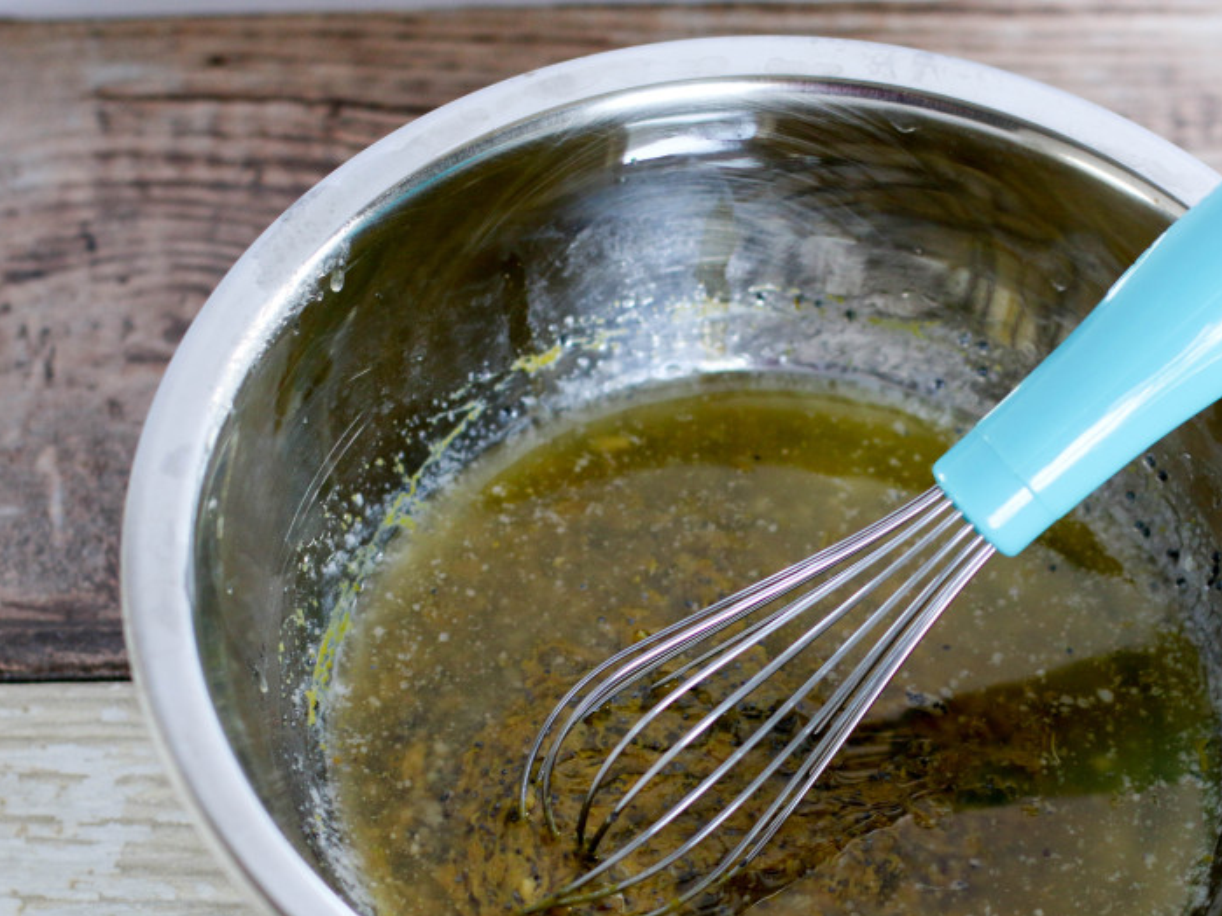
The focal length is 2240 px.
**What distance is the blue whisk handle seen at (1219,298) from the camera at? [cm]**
38.7 centimetres

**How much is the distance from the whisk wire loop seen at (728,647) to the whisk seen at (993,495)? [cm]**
6.8 centimetres

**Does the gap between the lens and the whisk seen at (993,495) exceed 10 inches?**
Yes

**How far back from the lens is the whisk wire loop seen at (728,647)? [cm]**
43.8 centimetres

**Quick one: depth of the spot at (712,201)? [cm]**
48.1 centimetres

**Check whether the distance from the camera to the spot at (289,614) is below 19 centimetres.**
No

